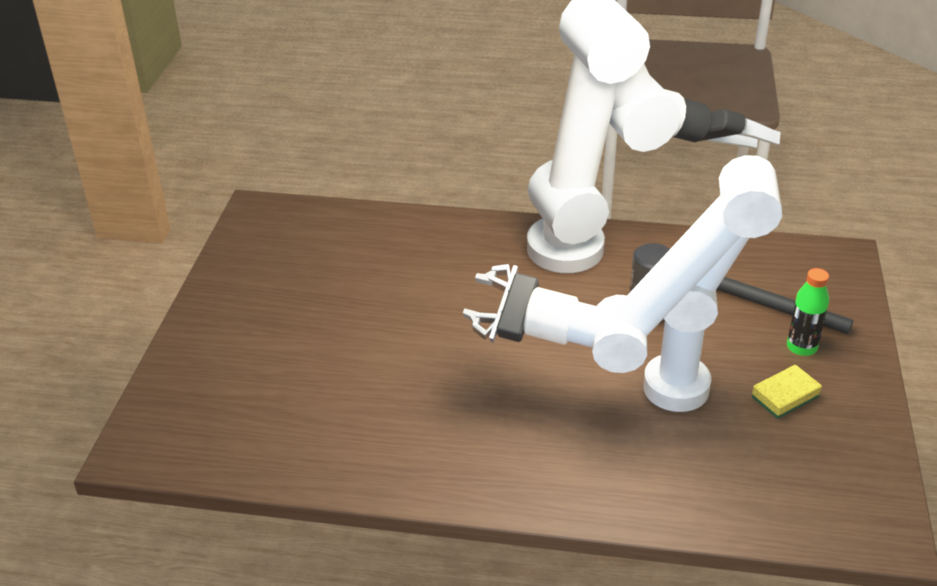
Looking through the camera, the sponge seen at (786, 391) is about 6 feet away.
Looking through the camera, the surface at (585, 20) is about 6 feet away.
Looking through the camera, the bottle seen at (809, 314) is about 6 feet away.
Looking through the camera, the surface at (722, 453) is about 5 feet away.
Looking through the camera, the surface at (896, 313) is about 10 feet away.
